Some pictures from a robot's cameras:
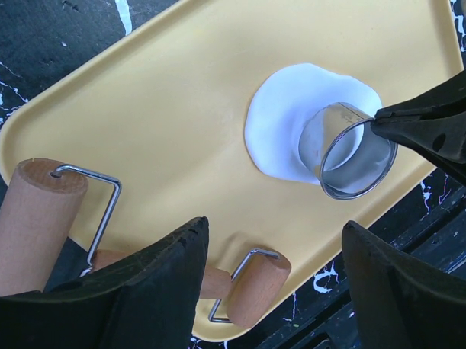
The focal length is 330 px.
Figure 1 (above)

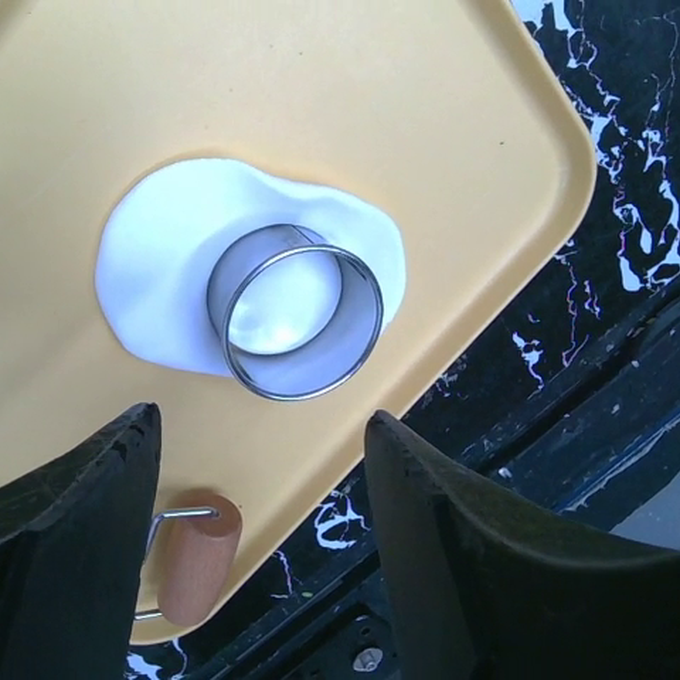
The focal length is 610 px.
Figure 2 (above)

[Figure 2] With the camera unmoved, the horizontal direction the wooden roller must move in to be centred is right.
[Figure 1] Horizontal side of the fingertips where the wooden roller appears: left
